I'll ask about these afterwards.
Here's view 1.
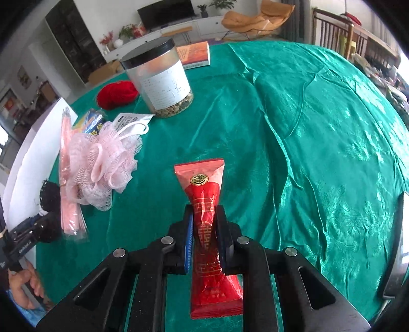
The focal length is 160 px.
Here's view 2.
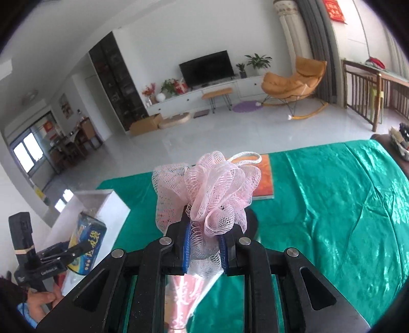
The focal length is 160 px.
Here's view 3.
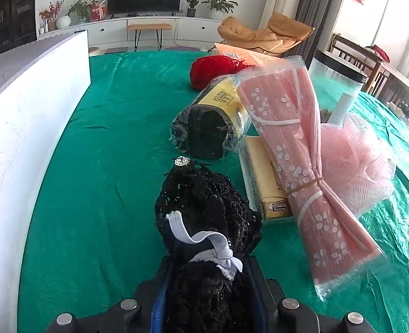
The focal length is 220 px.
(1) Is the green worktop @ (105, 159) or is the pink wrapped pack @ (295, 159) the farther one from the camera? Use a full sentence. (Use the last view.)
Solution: Between the green worktop @ (105, 159) and the pink wrapped pack @ (295, 159), the object deeper in the scene is the green worktop.
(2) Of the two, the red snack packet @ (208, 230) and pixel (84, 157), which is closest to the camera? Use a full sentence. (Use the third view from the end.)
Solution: Weighing the red snack packet @ (208, 230) against pixel (84, 157) for camera distance, the nearer is the red snack packet @ (208, 230).
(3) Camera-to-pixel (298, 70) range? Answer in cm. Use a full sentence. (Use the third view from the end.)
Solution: Pixel (298, 70) has a depth from the camera of 24.5 centimetres.
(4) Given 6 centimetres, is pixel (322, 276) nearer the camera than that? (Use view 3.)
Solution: No
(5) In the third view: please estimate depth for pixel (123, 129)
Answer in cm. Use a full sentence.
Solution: The z-distance from the camera to pixel (123, 129) is 23.4 centimetres.
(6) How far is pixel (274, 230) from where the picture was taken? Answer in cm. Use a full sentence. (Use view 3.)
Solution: The depth of pixel (274, 230) is 16.6 centimetres.
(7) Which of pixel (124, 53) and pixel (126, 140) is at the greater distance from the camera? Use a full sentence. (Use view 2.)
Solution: Between pixel (126, 140) and pixel (124, 53), the one that lies farther from the camera is pixel (126, 140).
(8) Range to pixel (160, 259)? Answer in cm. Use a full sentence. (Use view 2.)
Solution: In camera coordinates, pixel (160, 259) has a depth of 6.4 centimetres.
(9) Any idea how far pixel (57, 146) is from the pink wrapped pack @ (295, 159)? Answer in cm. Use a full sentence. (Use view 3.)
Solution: Pixel (57, 146) and the pink wrapped pack @ (295, 159) are 23.0 centimetres apart.
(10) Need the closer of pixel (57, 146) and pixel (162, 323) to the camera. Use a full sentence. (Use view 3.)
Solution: From the camera's viewpoint, the closer of pixel (57, 146) and pixel (162, 323) is pixel (162, 323).
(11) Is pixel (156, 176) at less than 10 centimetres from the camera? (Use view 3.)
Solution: No
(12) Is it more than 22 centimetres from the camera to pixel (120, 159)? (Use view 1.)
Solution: No
